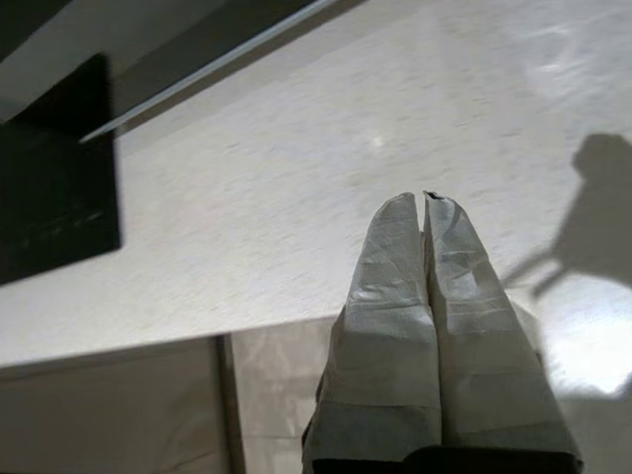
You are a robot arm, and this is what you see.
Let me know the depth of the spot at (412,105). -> Around 0.303 m.
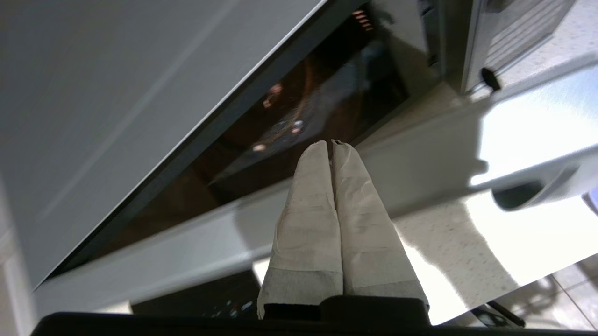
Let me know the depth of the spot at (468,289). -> Around 0.343 m.
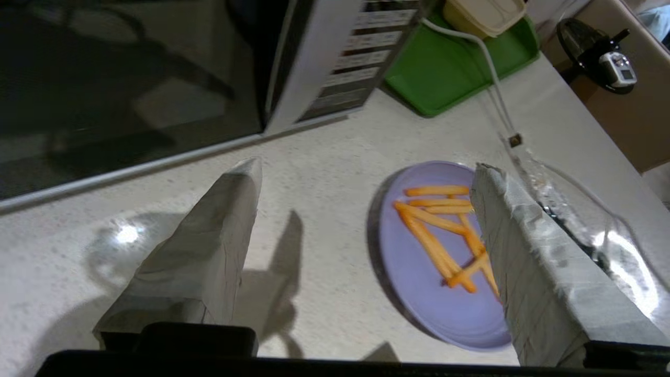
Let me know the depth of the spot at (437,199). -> Around 0.369 m.
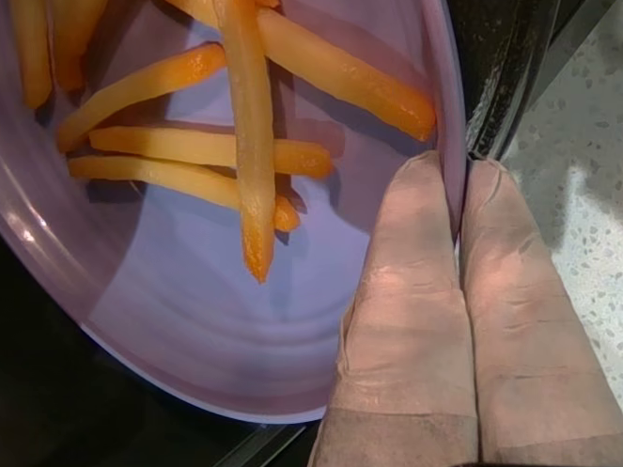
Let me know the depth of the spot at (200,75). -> Around 0.168 m.
